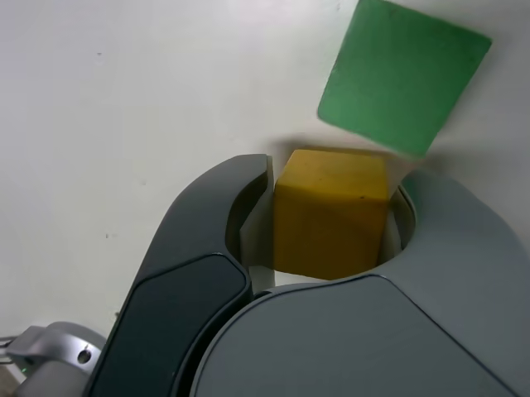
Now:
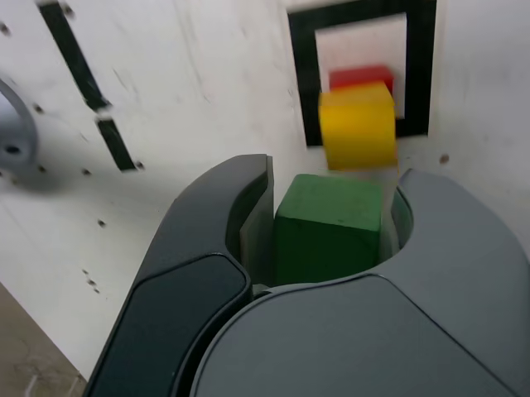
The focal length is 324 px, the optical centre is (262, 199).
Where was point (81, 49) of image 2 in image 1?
hidden
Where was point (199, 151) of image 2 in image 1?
out of view
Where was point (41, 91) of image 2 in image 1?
hidden
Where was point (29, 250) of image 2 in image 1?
out of view
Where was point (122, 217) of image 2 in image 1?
out of view
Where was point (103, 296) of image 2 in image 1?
out of view
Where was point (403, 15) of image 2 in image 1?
out of view
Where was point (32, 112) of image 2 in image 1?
hidden
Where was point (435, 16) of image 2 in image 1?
out of view
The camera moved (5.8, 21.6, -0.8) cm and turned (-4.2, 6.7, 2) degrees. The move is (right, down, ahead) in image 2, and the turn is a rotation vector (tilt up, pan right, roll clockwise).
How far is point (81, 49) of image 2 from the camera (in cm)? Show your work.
Same point in image 1: hidden, so can't triangulate
Depth by eye ≈ 26.9 cm
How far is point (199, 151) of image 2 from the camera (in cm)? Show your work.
Same point in image 1: out of view, so can't triangulate
Depth by eye ≈ 30.7 cm
